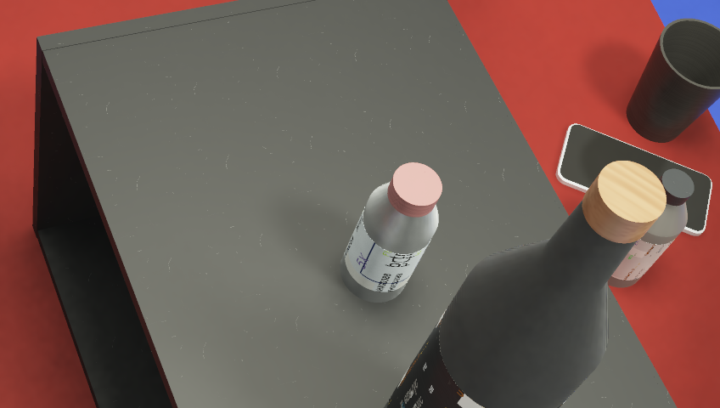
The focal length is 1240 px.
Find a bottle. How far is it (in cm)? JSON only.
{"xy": [536, 307], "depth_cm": 55.8}
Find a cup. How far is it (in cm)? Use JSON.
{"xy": [668, 90], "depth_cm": 120.1}
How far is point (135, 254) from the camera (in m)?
0.778
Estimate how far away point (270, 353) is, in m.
0.764
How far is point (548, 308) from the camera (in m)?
0.556
